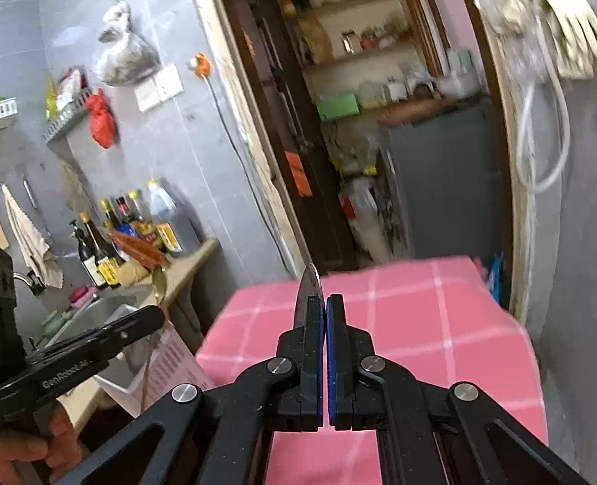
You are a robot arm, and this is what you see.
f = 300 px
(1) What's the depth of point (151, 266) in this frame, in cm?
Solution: Looks like 84.6cm.
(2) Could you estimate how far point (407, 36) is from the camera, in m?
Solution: 1.525m.
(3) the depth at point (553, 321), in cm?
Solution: I'd say 75.5cm.
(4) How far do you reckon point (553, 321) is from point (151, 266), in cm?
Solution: The distance is about 134.4cm.
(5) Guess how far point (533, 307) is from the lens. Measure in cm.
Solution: Approximately 81.6cm.
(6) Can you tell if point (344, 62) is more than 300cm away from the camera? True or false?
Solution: False
